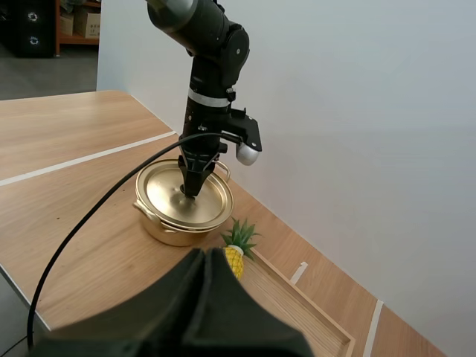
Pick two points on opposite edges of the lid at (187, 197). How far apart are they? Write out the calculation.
Real size ≈ 16.7 cm
Edge pixels: (137, 179), (231, 213)
Apparent size = √((231 - 137)² + (213 - 179)²) = 100 px
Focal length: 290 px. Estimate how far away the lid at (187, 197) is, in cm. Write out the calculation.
Distance from the camera = focal length · real size / apparent size = 290 · 16.7 / 100 = 48.4 cm
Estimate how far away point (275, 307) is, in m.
0.470
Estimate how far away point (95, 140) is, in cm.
61.2
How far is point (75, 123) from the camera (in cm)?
62.6
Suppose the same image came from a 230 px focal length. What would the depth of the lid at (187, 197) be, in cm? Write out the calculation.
Distance from the camera = focal length · real size / apparent size = 230 · 16.7 / 100 = 38.4 cm
